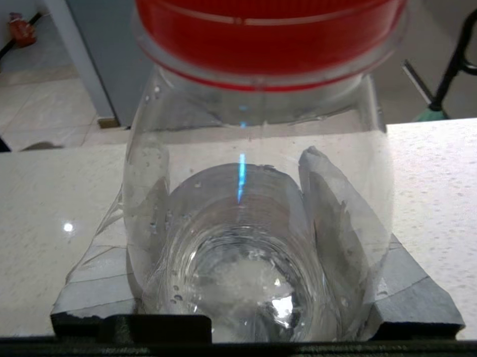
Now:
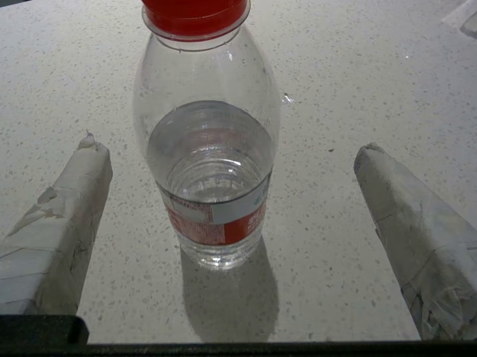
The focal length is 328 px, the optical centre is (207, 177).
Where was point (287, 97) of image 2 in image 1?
out of view
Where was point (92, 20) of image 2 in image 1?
[410, 170]
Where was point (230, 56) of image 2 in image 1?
moved
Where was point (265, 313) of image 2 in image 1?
out of view
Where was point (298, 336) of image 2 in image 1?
out of view
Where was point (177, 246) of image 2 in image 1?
out of view
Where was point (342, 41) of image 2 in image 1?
out of view
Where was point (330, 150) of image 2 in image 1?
out of view
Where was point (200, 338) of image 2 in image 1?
out of view
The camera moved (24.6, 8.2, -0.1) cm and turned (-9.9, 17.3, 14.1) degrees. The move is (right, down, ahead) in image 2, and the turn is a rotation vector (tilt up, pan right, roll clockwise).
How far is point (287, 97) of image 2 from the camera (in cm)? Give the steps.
Match in image 1: out of view, so can't triangulate
Depth ≈ 33.0 cm
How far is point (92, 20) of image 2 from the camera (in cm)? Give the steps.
Match in image 1: (410, 170)
Lens distortion: small
Without the rotation = (410, 170) rotated by (9.9, -17.3, -14.1) degrees = (283, 83)
Disparity in x = 283 − 92 = 191 px
Pixels from centre = 283 − 207 = 76 px
Depth = (focal length × move right − pixels from centre × move ahead) ÷ disparity = (328 × 24.6 − 76 × (-0.1)) ÷ 191 = (8068.8 − (-7.6)) ÷ 191 = 8076.4 ÷ 191 = 42.3 cm
